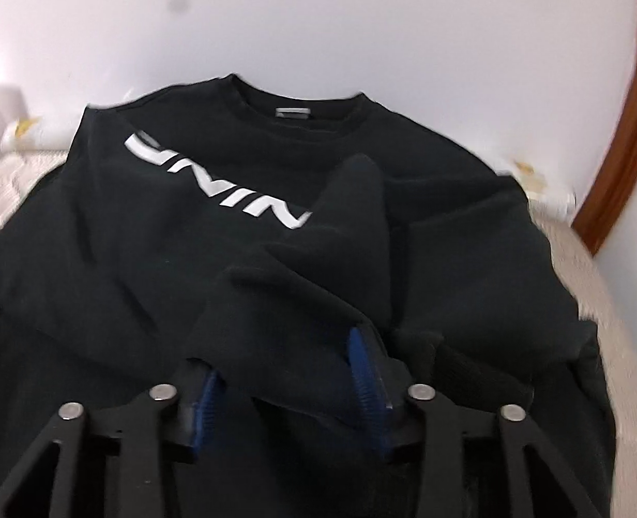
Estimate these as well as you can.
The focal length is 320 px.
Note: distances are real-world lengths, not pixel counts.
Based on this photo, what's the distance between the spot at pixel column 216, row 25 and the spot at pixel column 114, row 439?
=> 0.407 m.
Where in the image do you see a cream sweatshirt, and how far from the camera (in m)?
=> Not in frame.
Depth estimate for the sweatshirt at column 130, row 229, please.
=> 0.228 m.
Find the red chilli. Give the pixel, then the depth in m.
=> Not in view.
